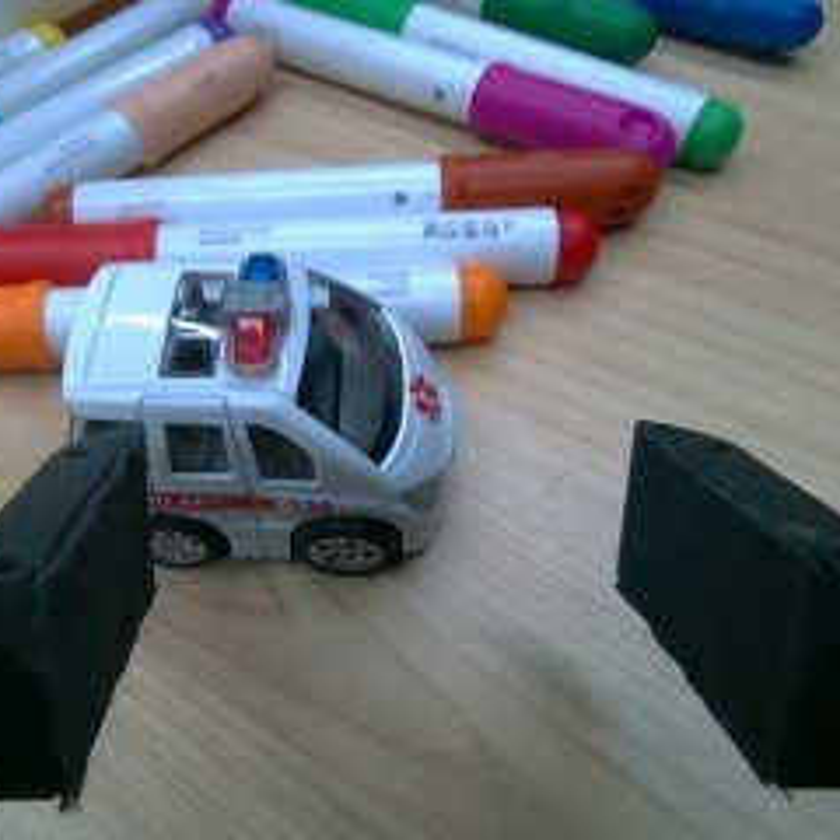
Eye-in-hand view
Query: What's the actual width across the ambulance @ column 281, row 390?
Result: I'd put it at 58 mm.
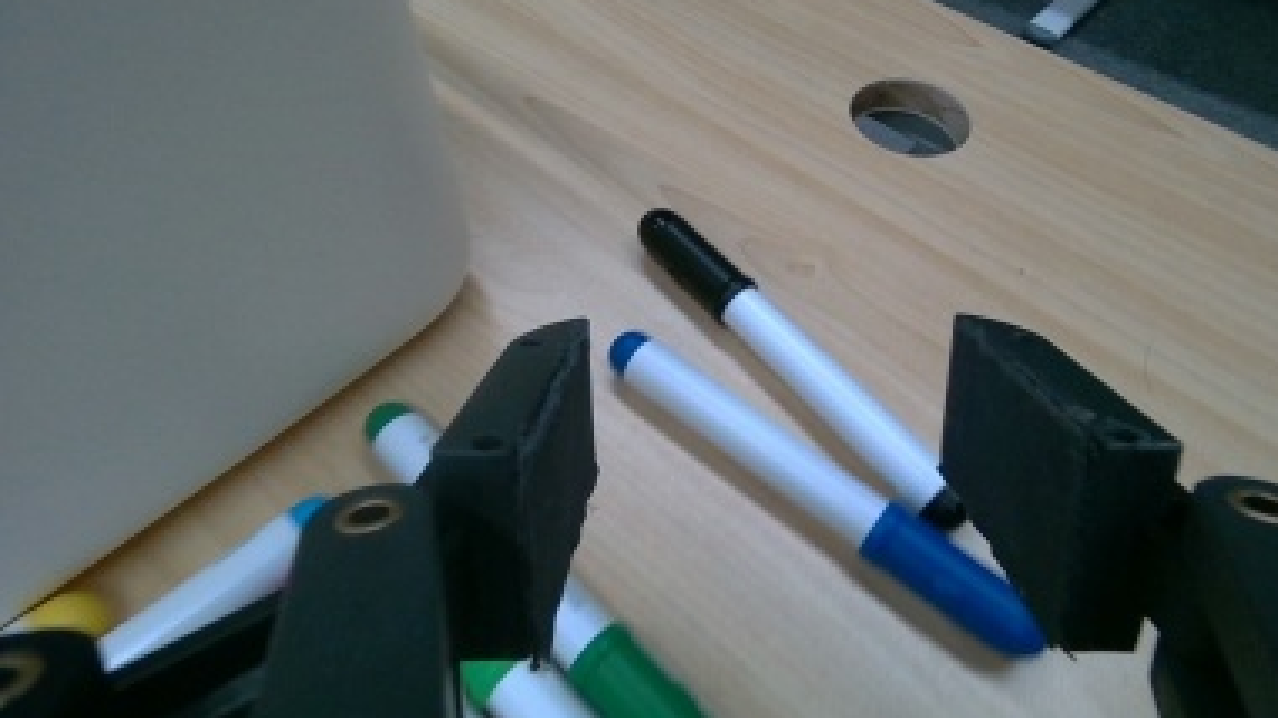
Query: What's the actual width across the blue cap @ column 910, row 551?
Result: I'd put it at 14 mm.
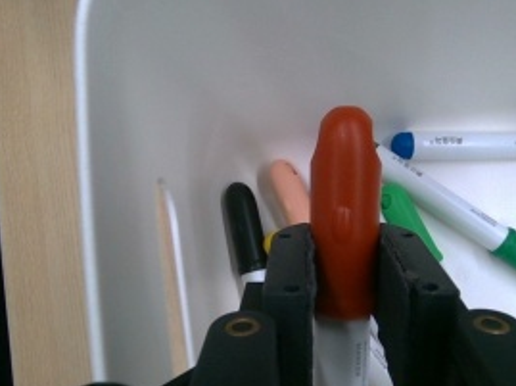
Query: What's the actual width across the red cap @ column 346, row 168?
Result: I'd put it at 15 mm.
